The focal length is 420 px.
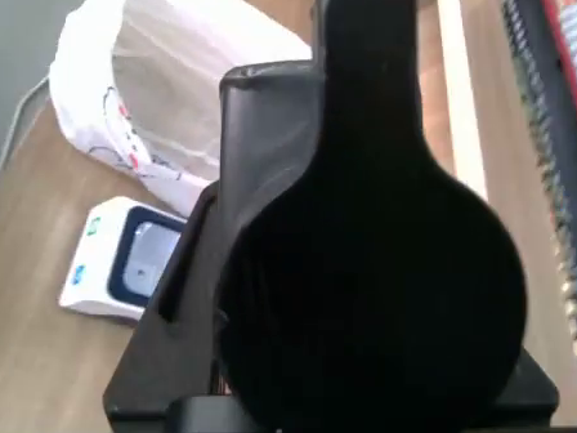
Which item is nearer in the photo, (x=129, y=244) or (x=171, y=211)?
(x=129, y=244)

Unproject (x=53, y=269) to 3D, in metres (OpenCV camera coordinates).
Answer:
(-0.194, 0.044, 0.335)

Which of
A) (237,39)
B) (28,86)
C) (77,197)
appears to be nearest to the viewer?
(77,197)

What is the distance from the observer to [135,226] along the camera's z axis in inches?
13.51

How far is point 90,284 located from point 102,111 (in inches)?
6.15

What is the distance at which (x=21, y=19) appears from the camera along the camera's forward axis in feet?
3.559

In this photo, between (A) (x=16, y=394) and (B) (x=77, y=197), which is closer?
(A) (x=16, y=394)

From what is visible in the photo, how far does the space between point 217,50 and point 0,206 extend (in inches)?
10.81

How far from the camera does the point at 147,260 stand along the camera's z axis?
0.342m

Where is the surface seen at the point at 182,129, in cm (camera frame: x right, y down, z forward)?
(-12.2, -9.9, 47.5)

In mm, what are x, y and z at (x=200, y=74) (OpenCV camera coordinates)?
(-105, -169, 494)

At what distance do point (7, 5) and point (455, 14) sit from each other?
1.133 metres

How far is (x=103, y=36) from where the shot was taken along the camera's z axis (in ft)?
1.137

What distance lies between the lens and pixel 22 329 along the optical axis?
308 millimetres

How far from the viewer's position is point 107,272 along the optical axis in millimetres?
314

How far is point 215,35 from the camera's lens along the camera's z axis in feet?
1.463

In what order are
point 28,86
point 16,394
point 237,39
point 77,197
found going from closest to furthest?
point 16,394 → point 77,197 → point 237,39 → point 28,86

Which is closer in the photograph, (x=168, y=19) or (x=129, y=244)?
(x=129, y=244)

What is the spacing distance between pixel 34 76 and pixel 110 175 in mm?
916

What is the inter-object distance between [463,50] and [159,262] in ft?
1.361

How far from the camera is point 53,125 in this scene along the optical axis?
0.363 m

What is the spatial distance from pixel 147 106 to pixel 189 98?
0.222 feet

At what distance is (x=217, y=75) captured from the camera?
1.634 ft
